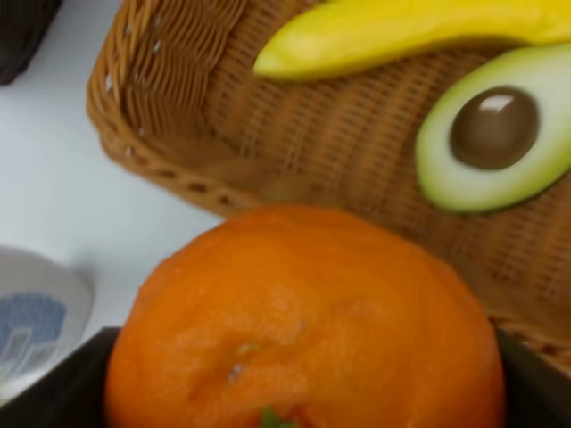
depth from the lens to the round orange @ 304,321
About 8.1 cm from the camera.

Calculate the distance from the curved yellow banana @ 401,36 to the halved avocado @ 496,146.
My estimate is 6.7 cm.

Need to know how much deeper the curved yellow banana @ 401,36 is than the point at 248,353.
Around 16.8 cm deeper.

